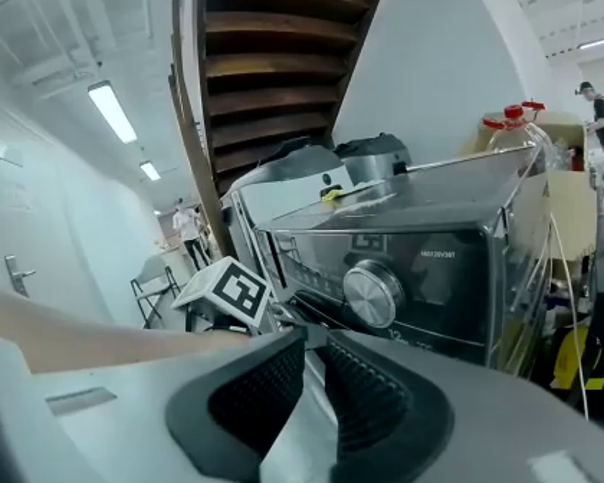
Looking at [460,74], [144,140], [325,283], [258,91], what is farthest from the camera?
[144,140]

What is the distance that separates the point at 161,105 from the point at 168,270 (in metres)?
1.98

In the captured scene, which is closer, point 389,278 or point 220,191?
point 389,278

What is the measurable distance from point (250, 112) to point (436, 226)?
5.494 feet

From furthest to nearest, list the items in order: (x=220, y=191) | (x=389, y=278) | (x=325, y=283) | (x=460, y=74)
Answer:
1. (x=220, y=191)
2. (x=460, y=74)
3. (x=325, y=283)
4. (x=389, y=278)

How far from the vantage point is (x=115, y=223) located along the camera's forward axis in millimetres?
2346

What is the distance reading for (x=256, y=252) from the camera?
1.00 metres

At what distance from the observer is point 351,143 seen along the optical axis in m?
1.28

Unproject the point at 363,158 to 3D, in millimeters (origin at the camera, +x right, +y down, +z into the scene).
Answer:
(362, -491, 1205)

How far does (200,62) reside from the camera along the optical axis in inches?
37.00

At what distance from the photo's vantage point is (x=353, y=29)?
1.17 meters

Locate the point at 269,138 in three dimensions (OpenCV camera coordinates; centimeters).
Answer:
(-28.4, -87.6, 173.5)

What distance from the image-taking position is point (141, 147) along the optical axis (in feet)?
9.33

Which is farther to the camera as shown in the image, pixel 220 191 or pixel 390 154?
pixel 220 191

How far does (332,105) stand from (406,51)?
824mm

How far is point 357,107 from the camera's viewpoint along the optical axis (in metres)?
1.57

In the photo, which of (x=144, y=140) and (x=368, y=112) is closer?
(x=368, y=112)

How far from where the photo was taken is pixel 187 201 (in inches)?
152.01

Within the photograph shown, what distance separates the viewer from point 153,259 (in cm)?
242.6

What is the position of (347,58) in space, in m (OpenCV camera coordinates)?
(0.347, -1.458, 1.374)

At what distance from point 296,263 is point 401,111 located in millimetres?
1497

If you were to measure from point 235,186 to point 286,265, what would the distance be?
2.371ft

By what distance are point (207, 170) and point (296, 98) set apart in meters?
0.94
